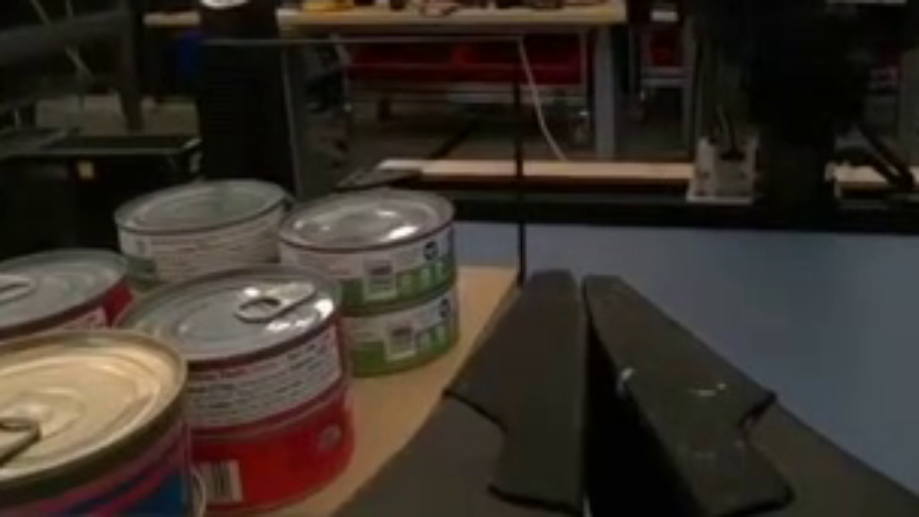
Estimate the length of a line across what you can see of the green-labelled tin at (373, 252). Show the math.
Physical size ≈ 7.8 cm
Edges: (283, 258), (452, 248)
Size in pixels = √((452 - 283)² + (258 - 248)²) = 169 px
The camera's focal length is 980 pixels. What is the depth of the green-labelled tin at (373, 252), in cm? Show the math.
Depth = focal length × physical size / size in pixels = 980 × 7.8 / 169 = 45.2 cm
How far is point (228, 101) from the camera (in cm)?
157.6
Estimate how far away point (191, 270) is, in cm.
47.3
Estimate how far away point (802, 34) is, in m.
0.564
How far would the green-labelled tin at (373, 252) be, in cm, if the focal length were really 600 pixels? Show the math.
Depth = focal length × physical size / size in pixels = 600 × 7.8 / 169 = 27.7 cm
